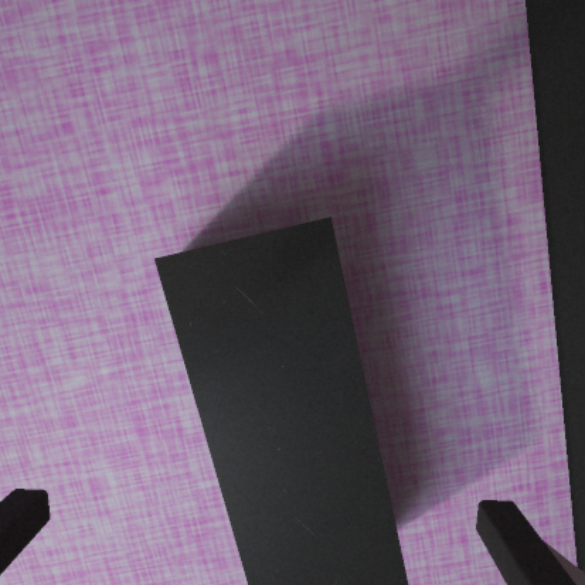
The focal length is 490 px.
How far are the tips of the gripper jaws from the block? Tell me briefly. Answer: Around 0.04 meters to the block.
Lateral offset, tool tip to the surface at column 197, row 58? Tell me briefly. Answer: Approximately 0.03 meters to the left.
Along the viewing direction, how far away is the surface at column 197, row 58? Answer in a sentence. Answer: It's 0.16 meters away.
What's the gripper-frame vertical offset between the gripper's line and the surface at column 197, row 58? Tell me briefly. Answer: About 0.12 meters up.
